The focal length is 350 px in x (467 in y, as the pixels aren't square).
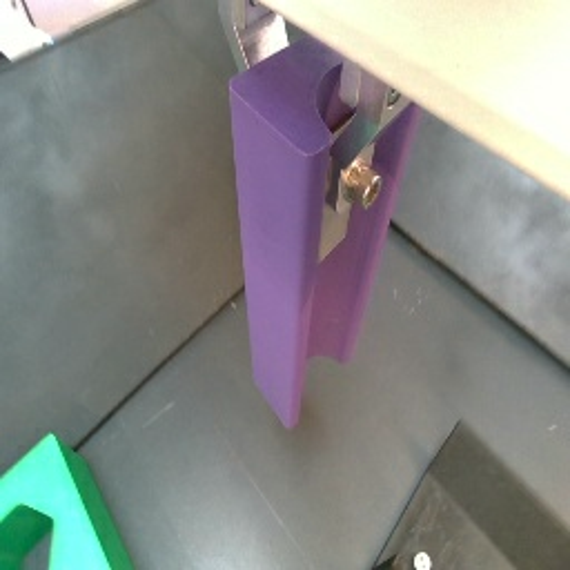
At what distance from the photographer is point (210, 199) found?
0.332m

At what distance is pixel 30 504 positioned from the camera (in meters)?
0.224

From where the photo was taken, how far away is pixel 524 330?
323 millimetres

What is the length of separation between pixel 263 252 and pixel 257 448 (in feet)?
0.549

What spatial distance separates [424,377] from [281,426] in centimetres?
13.3

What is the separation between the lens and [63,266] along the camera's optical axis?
273 millimetres

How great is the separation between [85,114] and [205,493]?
0.246 m

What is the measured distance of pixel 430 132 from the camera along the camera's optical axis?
36.7 cm

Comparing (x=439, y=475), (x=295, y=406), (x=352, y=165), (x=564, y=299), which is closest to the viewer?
(x=352, y=165)

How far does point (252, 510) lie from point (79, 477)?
12.6 centimetres

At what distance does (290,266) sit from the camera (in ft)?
0.503

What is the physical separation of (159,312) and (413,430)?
23.3 centimetres

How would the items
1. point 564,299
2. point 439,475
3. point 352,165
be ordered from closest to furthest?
point 352,165, point 439,475, point 564,299

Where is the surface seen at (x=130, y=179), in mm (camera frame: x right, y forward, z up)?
(-126, 296, 69)

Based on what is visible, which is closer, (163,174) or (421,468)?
(421,468)

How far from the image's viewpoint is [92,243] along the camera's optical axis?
28.3cm

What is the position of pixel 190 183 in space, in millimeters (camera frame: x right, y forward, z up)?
(-81, 322, 72)

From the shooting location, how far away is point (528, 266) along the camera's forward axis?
1.049ft

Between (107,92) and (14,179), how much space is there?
0.087 meters

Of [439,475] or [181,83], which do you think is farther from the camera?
[181,83]

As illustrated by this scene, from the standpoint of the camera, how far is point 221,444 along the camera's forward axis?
289mm

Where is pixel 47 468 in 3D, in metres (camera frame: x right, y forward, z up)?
(-0.156, 0.234, -0.092)
